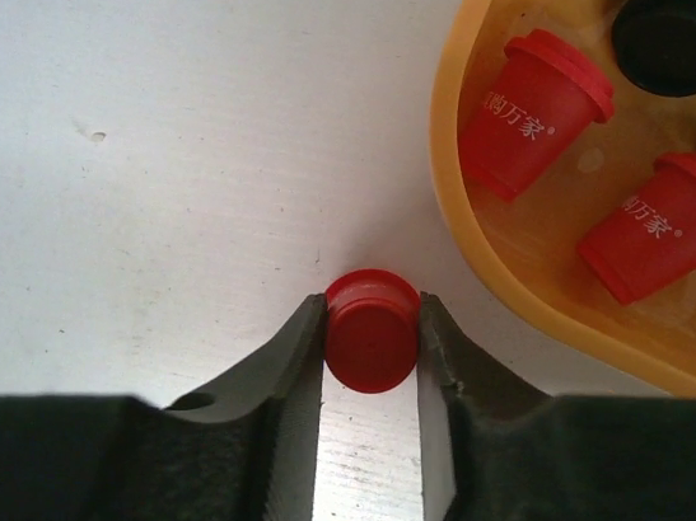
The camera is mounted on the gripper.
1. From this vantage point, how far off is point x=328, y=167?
16.4 centimetres.
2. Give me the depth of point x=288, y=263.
16.8 centimetres.
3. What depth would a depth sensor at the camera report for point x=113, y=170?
16.9 centimetres.
